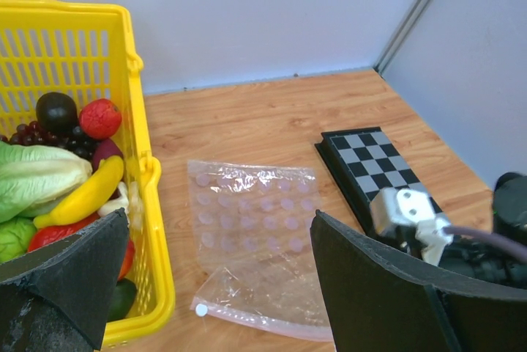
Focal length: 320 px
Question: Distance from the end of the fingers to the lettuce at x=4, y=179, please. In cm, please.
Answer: The lettuce at x=4, y=179 is located 36.1 centimetres from the end effector's fingertips.

